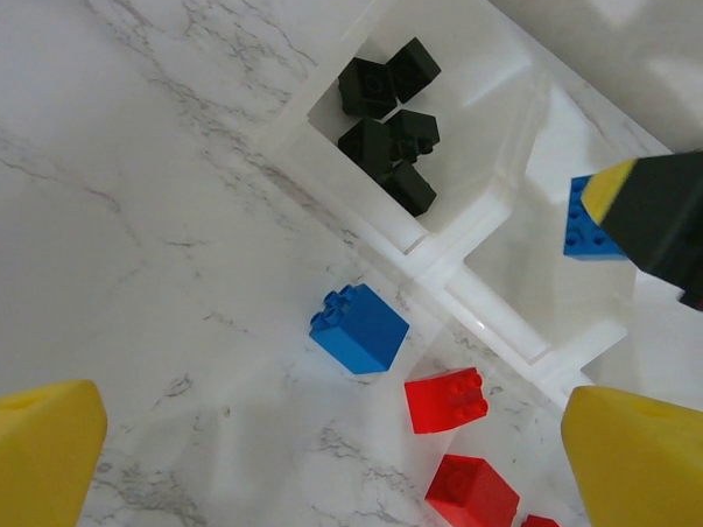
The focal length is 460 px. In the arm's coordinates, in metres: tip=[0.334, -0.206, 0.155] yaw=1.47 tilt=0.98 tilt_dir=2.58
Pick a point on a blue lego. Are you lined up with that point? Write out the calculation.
Blue lego: pixel (357, 328)
Spot straight below the gripper: (161, 409)
Offset right in the picture: about 0.088 m
Offset up in the picture: about 0.043 m
Picture right, in the arm's axes = (cos(yaw), sin(yaw)) = (cos(1.47), sin(1.47)) = (0.101, 0.995)
Picture up, in the arm's axes = (-sin(yaw), cos(yaw)) = (-0.995, 0.101)
Move = offset right * picture right + offset up * picture up = 0.088 * (0.101, 0.995) + 0.043 * (-0.995, 0.101) = (-0.034, 0.092) m
Goal = tip + move = (0.334, -0.206) + (-0.034, 0.092) = (0.300, -0.114) m
Length of the move = sqrt((-0.034)^2 + 0.092^2) = 0.098 m
Lined up (within 0.02 m)? 0.098 >= 0.02, so no
